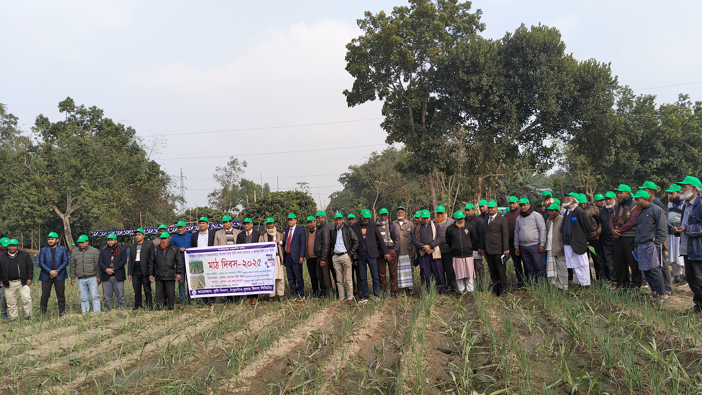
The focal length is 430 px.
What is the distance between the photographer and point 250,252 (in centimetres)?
822

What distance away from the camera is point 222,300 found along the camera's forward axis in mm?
8812

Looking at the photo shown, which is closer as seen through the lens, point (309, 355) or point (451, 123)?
point (309, 355)

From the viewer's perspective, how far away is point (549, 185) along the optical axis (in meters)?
38.1

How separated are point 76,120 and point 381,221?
2853 cm

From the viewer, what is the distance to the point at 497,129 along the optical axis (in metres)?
19.1

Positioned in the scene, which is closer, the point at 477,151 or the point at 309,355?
the point at 309,355

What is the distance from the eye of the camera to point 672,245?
6.97 metres

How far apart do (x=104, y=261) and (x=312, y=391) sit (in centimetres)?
645

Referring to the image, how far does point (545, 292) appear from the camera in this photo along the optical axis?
6.55 metres

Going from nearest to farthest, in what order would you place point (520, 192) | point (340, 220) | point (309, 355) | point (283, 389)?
point (283, 389) < point (309, 355) < point (340, 220) < point (520, 192)

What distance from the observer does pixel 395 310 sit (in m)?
7.03

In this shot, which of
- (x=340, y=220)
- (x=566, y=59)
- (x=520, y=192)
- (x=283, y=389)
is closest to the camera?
(x=283, y=389)

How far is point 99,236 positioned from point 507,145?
22.5 metres

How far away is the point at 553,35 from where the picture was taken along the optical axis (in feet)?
59.4

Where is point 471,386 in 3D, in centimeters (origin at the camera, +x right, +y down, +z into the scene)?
(114, 179, 409)

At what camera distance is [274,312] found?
23.4ft

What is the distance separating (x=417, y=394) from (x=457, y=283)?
4663 mm

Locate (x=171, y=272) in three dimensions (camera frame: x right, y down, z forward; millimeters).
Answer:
(-3386, 1412, 8172)

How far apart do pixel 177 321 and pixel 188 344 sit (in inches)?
74.0

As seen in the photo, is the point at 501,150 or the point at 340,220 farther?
the point at 501,150

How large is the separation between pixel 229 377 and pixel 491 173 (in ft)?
59.4

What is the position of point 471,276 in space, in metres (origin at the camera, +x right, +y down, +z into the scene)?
(2.26, 1.48, 8.08)
